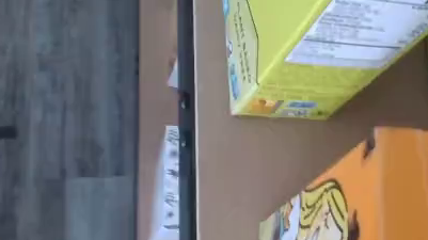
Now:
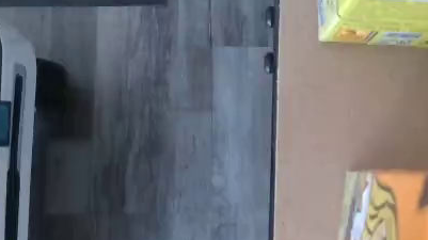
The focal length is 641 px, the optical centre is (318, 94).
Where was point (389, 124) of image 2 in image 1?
[291, 181]
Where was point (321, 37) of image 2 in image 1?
[234, 111]
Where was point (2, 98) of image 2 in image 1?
out of view
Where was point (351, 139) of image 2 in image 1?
[262, 195]
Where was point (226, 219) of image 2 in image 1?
out of view
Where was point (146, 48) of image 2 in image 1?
out of view
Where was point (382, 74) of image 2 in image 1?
[283, 141]
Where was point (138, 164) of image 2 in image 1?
out of view
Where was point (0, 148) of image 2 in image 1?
out of view
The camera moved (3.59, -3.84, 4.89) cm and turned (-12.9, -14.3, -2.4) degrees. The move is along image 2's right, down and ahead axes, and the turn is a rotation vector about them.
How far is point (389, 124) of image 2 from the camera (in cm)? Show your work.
Same point in image 1: (291, 181)
Lens distortion: small
With the camera's turn undone = (291, 181) rotated by (12.9, 14.3, 2.4) degrees = (453, 38)
Disparity in y = 38 - 124 = -86 px
Pixels from centre = 38 - 94 = -56 px
Depth = (focal length * move down - pixels from centre * move ahead) / disparity = (641 * (-3.84) - (-56) * 4.89) / (-86) = (-2461.44 - (-273.84)) / (-86) = -2187.6 / (-86) = 25.4 cm
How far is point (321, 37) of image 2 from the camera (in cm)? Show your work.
Same point in image 1: (234, 111)
Lens distortion: small
With the camera's turn undone = (234, 111) rotated by (12.9, 14.3, 2.4) degrees = (398, -36)
Disparity in x = 398 - 321 = 77 px
Pixels from centre = 398 - 318 = 80 px
Depth = (focal length * move right - pixels from centre * move ahead) / disparity = (641 * 3.59 - 80 * 4.89) / 77 = (2301.19 - 391.2) / 77 = 1909.99 / 77 = 24.8 cm
